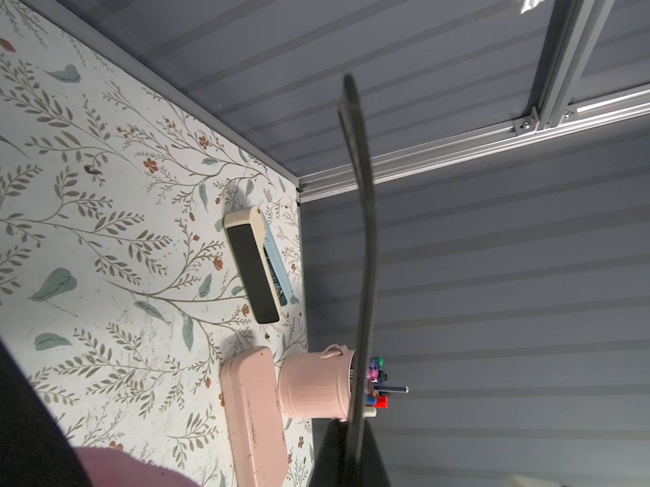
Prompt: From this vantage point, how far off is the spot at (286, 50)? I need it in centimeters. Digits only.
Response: 38.2

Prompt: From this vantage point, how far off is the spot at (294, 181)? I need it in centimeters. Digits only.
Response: 66.6

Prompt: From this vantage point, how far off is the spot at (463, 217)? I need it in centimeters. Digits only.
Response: 57.0

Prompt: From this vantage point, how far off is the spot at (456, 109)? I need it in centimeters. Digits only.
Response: 49.8

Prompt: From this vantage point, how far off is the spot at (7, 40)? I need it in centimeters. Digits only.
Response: 25.9

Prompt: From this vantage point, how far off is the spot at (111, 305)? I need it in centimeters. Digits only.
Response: 29.3

